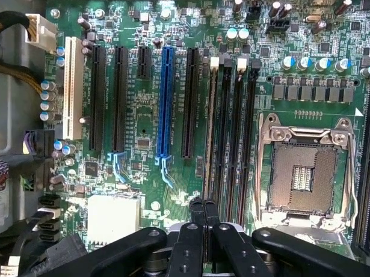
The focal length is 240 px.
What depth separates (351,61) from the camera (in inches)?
7.29

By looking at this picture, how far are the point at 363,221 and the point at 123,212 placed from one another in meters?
0.198

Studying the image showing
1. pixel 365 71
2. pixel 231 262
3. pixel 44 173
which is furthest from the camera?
pixel 44 173

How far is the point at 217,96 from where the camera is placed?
0.197 metres

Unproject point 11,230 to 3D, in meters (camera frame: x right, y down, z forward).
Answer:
(-0.154, 0.082, 0.205)

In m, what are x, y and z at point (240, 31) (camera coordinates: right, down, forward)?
(0.043, -0.084, 0.185)

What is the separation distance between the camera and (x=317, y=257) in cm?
8.4

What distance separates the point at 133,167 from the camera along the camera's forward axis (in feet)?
0.688

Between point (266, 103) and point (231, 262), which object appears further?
point (266, 103)

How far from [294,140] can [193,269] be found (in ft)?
0.493

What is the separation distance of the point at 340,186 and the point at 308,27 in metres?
0.130

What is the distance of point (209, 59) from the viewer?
0.648ft

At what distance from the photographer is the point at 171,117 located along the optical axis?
7.99 inches

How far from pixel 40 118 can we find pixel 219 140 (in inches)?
6.50

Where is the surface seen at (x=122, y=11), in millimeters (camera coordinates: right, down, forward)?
(-54, -110, 203)

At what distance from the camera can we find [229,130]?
0.198 m

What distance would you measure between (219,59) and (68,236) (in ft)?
0.593

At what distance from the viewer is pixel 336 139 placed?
0.602 ft

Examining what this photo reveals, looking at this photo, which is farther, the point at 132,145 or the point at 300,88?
the point at 132,145

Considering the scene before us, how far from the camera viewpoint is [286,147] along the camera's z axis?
192 millimetres

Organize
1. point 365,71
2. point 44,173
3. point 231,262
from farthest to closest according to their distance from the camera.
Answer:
point 44,173 → point 365,71 → point 231,262

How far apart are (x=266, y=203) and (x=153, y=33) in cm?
17.2
